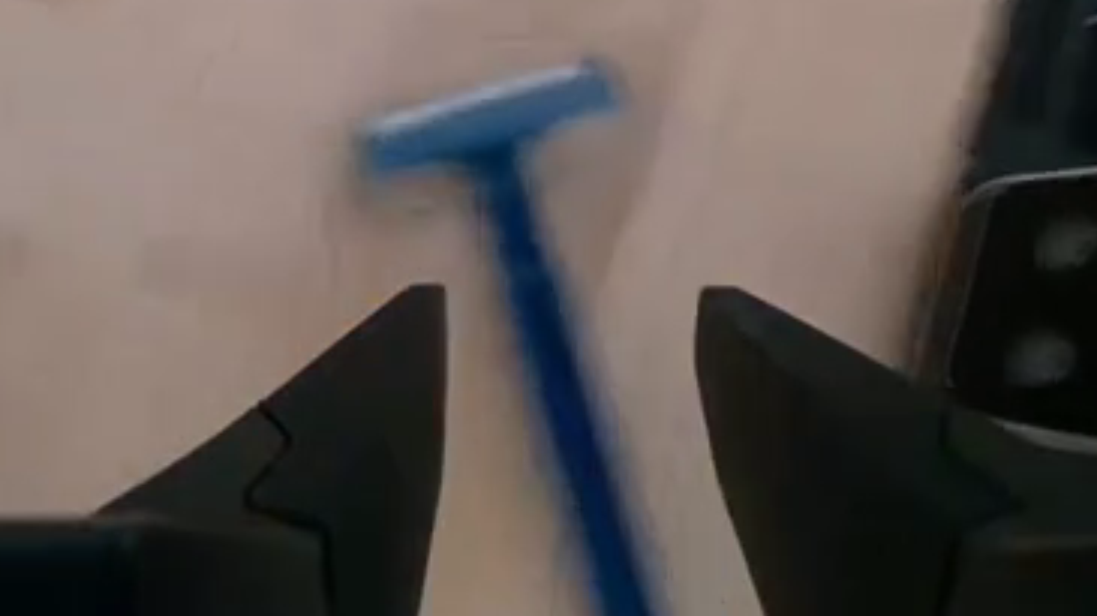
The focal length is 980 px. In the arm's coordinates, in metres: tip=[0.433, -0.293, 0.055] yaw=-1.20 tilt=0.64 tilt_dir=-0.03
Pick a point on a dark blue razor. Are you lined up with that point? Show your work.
Dark blue razor: at (524, 268)
Going straight down, the gripper lands at: (469, 358)
Gap right in the image ≈ 0.009 m
Gap up in the image ≈ 0.015 m
Image right, in the arm's axes = (cos(yaw), sin(yaw)) = (cos(-1.20), sin(-1.20)) = (0.362, -0.932)
Image up, in the arm's axes = (-sin(yaw), cos(yaw)) = (0.932, 0.362)
Move = gap right × image right + gap up × image up = 0.009 × (0.362, -0.932) + 0.015 × (0.932, 0.362) = (0.017, -0.003) m
New position = tip + move = (0.433, -0.293) + (0.017, -0.003) = (0.450, -0.296) m
Distance to move = √(0.017² + (-0.003)²) = 0.017 m
Lined up (within 0.02 m)? 0.017 < 0.02, so yes
